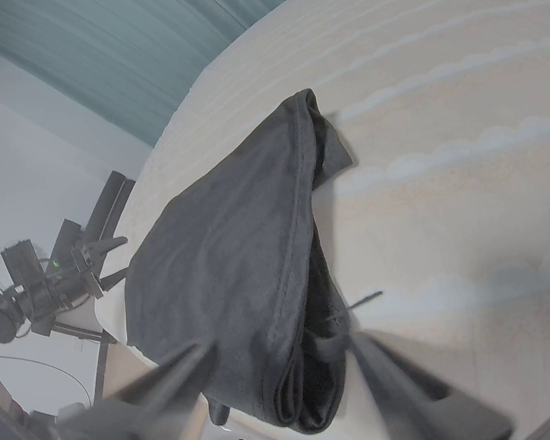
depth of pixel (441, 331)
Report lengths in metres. 0.069 metres.
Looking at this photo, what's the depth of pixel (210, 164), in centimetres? 30.0 centimetres.
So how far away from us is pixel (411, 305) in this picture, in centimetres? 8.2 centimetres.
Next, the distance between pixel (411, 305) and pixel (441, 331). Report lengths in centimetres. 1.7 centimetres.
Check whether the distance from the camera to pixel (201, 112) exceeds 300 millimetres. Yes.
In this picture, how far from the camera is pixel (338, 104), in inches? 7.0 inches.
